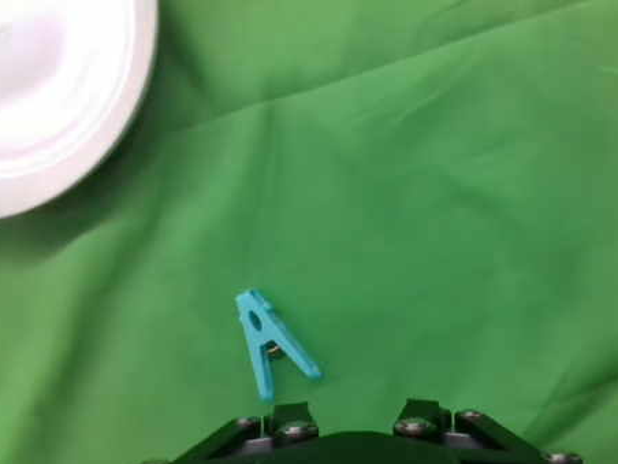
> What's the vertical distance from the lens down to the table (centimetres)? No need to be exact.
It's 31 cm up.
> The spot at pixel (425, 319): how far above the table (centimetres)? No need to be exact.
Its height is 0 cm.
